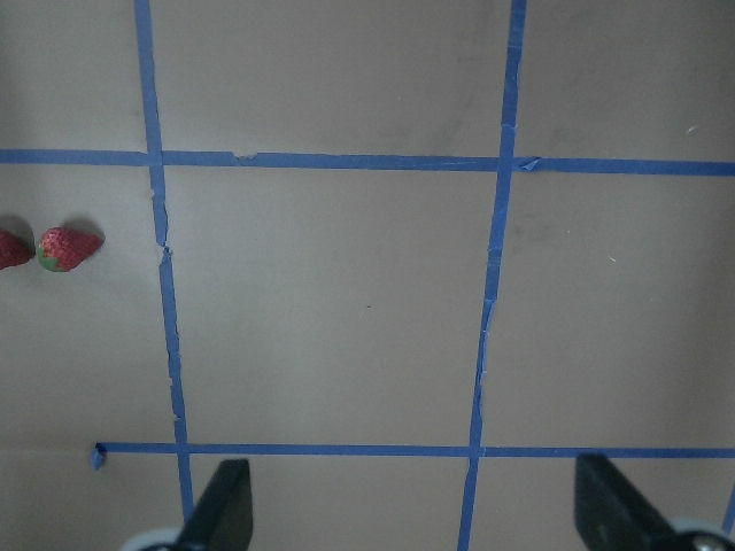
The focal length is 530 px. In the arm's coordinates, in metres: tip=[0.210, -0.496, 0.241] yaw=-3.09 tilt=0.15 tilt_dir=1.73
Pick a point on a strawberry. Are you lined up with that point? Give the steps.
Strawberry: at (62, 249)
Going straight down, the gripper lands at: (382, 273)
Offset right in the image ≈ -0.218 m
Offset up in the image ≈ 0.030 m
Image right, in the arm's axes = (cos(yaw), sin(yaw)) = (cos(-3.09), sin(-3.09)) = (-0.999, -0.052)
Image up, in the arm's axes = (-sin(yaw), cos(yaw)) = (0.052, -0.999)
Move = offset right × image right + offset up × image up = -0.218 × (-0.999, -0.052) + 0.030 × (0.052, -0.999) = (0.219, -0.019) m
Target = tip + move = (0.210, -0.496) + (0.219, -0.019) = (0.429, -0.515) m
Length of the move = √(0.219² + (-0.019)²) = 0.220 m
Lined up (within 0.02 m)? 0.220 ≥ 0.02, so no
